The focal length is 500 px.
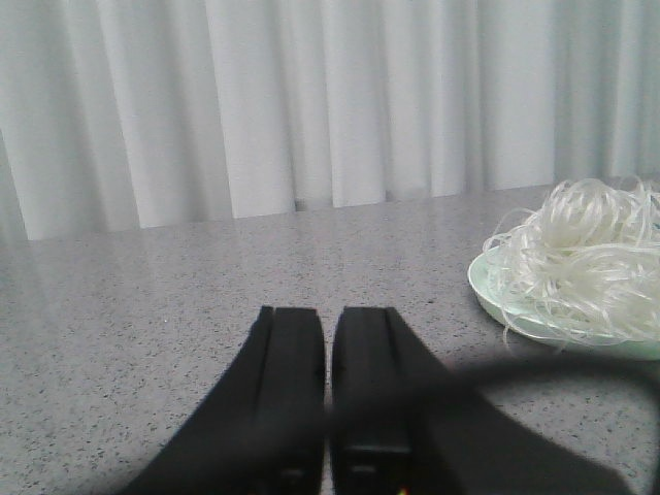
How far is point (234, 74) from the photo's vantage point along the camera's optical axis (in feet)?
2.195

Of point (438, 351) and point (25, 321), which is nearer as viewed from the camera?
point (438, 351)

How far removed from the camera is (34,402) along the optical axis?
31.7 cm

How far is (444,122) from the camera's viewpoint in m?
0.698

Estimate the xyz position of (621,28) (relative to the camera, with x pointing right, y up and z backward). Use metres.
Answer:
(0.389, 0.263, -0.683)

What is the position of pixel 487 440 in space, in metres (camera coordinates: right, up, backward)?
(0.021, -0.029, -0.068)

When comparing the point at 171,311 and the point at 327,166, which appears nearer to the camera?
the point at 171,311

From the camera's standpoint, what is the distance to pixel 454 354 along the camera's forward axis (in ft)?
1.042

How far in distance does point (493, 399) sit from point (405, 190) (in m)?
0.520

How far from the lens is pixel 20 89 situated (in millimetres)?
669

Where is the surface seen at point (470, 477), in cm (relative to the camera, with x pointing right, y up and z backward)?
(1.7, -3.0, -6.1)

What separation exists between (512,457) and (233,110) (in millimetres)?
661

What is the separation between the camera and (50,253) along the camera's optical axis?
647 millimetres

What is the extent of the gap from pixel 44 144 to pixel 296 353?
2.378ft

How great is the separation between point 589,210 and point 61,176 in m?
0.670

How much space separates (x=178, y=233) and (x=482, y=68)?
0.483 metres

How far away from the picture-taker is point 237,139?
27.26 inches

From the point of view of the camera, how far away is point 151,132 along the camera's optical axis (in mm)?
693

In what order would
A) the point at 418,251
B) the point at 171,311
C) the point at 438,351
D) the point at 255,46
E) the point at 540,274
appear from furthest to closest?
the point at 255,46 → the point at 418,251 → the point at 171,311 → the point at 540,274 → the point at 438,351

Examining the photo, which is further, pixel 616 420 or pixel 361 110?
pixel 361 110

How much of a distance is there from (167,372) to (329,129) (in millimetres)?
444

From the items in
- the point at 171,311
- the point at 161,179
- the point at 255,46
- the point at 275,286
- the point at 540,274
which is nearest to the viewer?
the point at 540,274

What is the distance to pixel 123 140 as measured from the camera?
2.299ft
